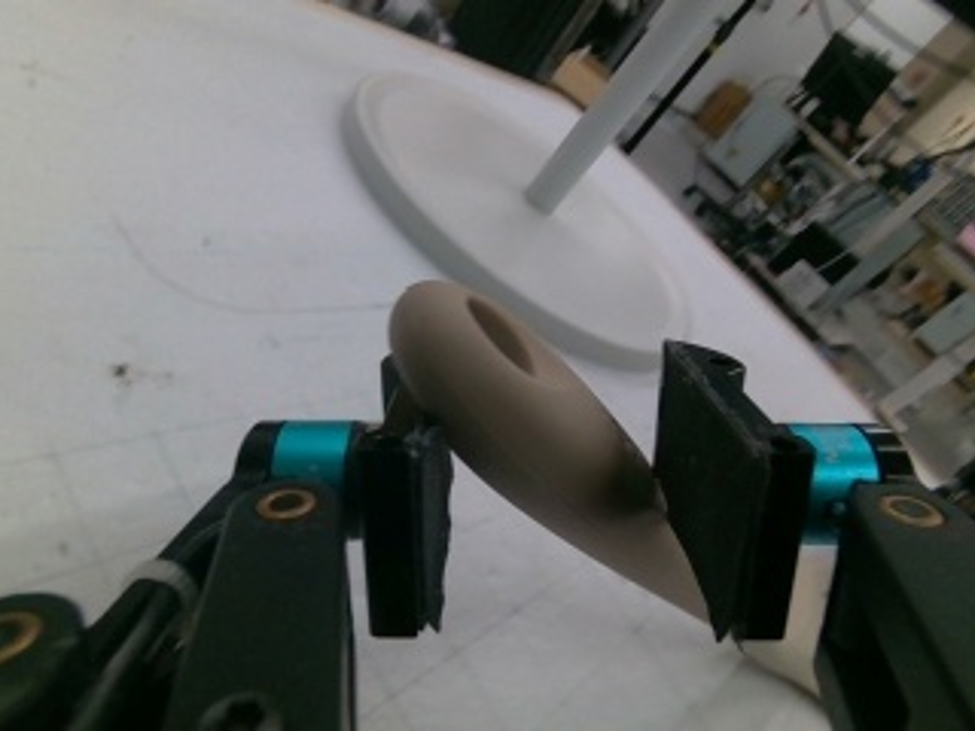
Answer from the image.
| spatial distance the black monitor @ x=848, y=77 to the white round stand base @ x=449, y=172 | 383.6 centimetres |
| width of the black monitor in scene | 34.7 centimetres |
